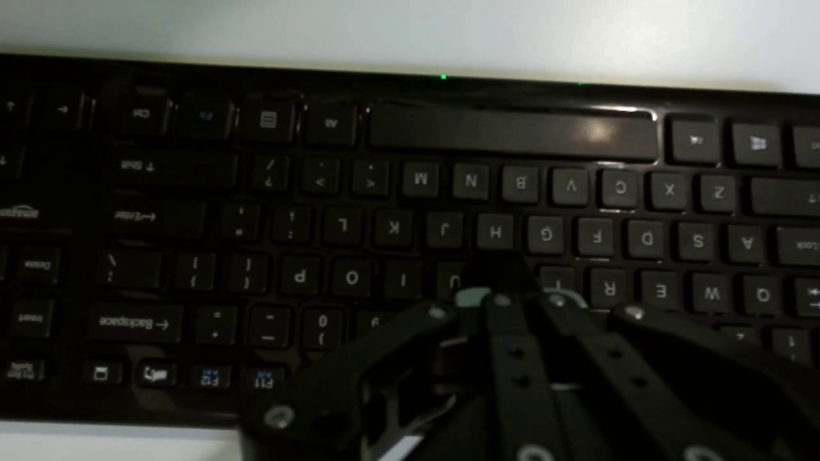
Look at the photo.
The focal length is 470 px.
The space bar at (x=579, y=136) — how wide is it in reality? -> around 16 millimeters
